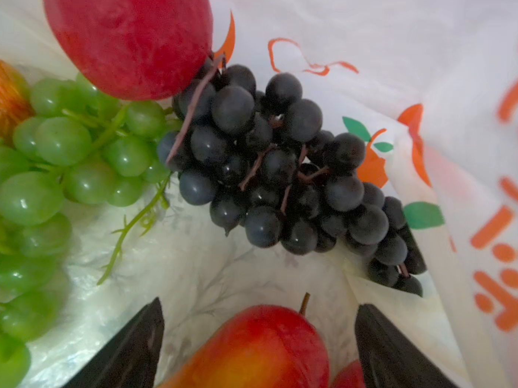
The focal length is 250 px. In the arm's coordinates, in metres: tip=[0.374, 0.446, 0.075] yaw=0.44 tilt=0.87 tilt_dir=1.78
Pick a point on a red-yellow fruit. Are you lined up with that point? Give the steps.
Red-yellow fruit: at (247, 357)
Going straight down, the gripper lands at: (252, 315)
Offset right in the picture ≈ -0.004 m
Offset up in the picture ≈ -0.013 m
Picture right, in the arm's axes = (cos(yaw), sin(yaw)) = (cos(0.44), sin(0.44)) = (0.905, 0.426)
Picture up, in the arm's axes = (-sin(yaw), cos(yaw)) = (-0.426, 0.905)
Move = offset right × picture right + offset up × picture up = -0.004 × (0.905, 0.426) + (-0.013) × (-0.426, 0.905) = (0.002, -0.013) m
Goal = tip + move = (0.374, 0.446) + (0.002, -0.013) = (0.376, 0.433) m
Distance to move = √(0.002² + (-0.013)²) = 0.013 m
Lined up (within 0.02 m)? 0.013 < 0.02, so yes
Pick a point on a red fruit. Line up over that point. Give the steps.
Red fruit: at (126, 26)
Going straight down, the gripper lands at: (252, 315)
Offset right in the picture ≈ -0.057 m
Offset up in the picture ≈ 0.084 m
Picture right, in the arm's axes = (cos(yaw), sin(yaw)) = (cos(0.44), sin(0.44)) = (0.905, 0.426)
Picture up, in the arm's axes = (-sin(yaw), cos(yaw)) = (-0.426, 0.905)
Move = offset right × picture right + offset up × picture up = -0.057 × (0.905, 0.426) + 0.084 × (-0.426, 0.905) = (-0.087, 0.052) m
Goal = tip + move = (0.374, 0.446) + (-0.087, 0.052) = (0.287, 0.498) m
Distance to move = √((-0.087)² + 0.052²) = 0.101 m
Lined up before the move (within 0.02 m)? 0.101 ≥ 0.02, so no
